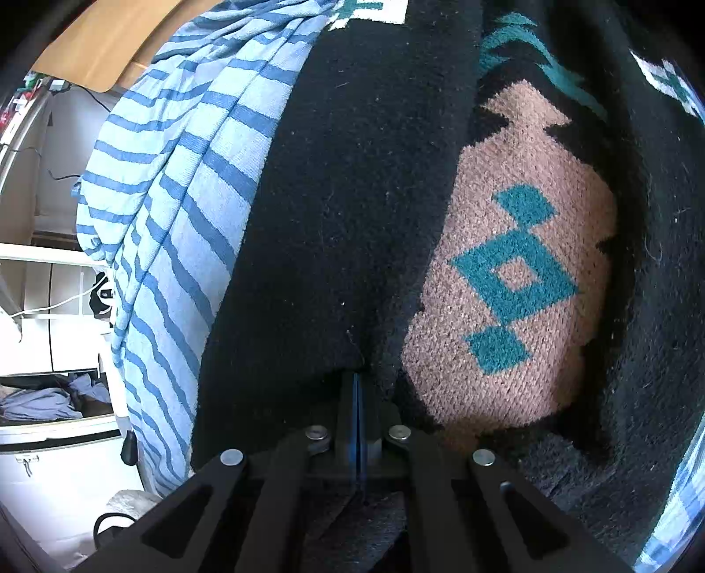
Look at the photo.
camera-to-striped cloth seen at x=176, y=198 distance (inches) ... 6
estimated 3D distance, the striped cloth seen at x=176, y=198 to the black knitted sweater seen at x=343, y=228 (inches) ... 6
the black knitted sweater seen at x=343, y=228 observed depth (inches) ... 4
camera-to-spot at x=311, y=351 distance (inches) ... 4
